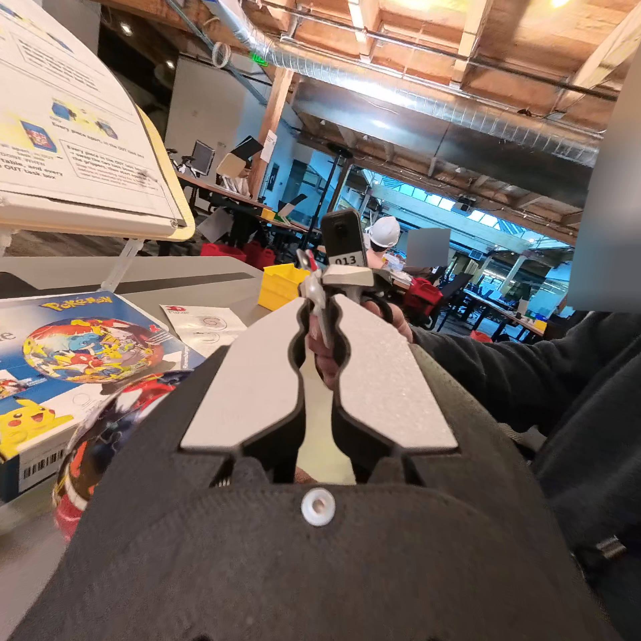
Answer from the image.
Prompt: Could you figure out which of point (41, 117) and point (51, 425) is farther away?
Response: Point (41, 117)

Prompt: Point (225, 516) is how far from the camera? Report lengths in centimeters.
Response: 4.8 centimeters

Prompt: Of the two, point (138, 368) and point (327, 314), which is closest to the camera?
Response: Point (327, 314)

Prompt: Which object lies further away from the lens, point (186, 254) or point (319, 371)?
Response: Point (186, 254)

Prompt: Not the pixel distance, the real one: how far is point (138, 368) from point (51, 425)? Report lengths in centimeters.
Response: 9.0 centimeters

